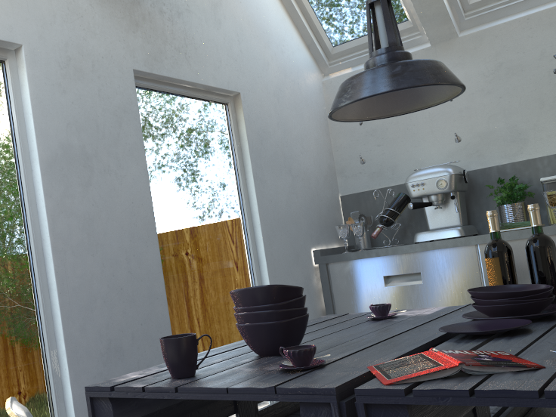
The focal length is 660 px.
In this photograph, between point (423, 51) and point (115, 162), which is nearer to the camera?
point (115, 162)

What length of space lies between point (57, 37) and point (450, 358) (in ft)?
7.46

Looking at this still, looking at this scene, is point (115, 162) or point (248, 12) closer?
point (115, 162)

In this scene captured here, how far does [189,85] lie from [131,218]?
104cm

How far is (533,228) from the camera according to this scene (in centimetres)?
240

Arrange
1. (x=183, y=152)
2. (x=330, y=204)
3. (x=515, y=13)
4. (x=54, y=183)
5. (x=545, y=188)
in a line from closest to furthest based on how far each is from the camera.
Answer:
(x=54, y=183)
(x=183, y=152)
(x=545, y=188)
(x=515, y=13)
(x=330, y=204)

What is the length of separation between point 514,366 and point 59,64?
2.29 metres

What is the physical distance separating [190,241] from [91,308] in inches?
36.0

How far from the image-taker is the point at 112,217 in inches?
119

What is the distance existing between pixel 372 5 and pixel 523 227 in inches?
84.1

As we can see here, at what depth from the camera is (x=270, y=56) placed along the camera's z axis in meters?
4.58

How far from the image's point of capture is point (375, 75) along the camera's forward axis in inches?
83.6

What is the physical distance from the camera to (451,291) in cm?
418

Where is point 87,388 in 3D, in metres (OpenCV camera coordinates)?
(-0.53, 0.50, 1.76)

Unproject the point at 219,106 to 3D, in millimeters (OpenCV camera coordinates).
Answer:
(-354, -625, 4085)

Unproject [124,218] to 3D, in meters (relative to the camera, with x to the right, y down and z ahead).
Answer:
(-0.73, 0.05, 3.08)

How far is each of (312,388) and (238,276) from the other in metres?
2.55

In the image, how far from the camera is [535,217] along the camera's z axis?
2.40 metres

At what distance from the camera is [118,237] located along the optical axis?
9.93 ft

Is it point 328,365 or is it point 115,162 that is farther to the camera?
point 115,162

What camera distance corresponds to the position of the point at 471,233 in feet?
14.5

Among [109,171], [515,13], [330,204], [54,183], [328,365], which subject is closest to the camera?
[328,365]

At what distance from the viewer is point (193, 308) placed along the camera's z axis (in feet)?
11.6
